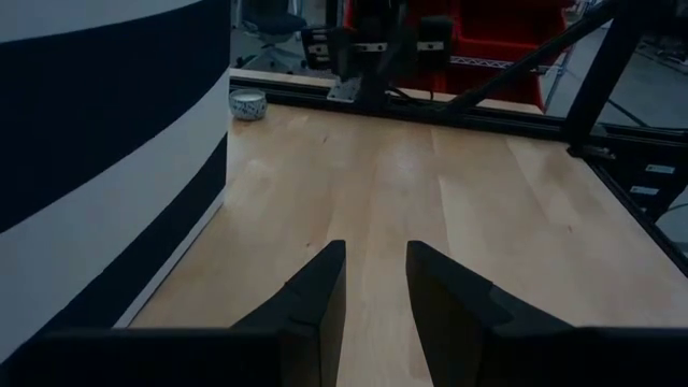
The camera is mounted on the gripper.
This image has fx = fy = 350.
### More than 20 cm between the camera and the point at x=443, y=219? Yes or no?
yes

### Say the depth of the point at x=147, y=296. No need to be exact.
27 cm

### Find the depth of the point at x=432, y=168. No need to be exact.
50 cm

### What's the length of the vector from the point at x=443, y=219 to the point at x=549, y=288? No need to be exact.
13 cm

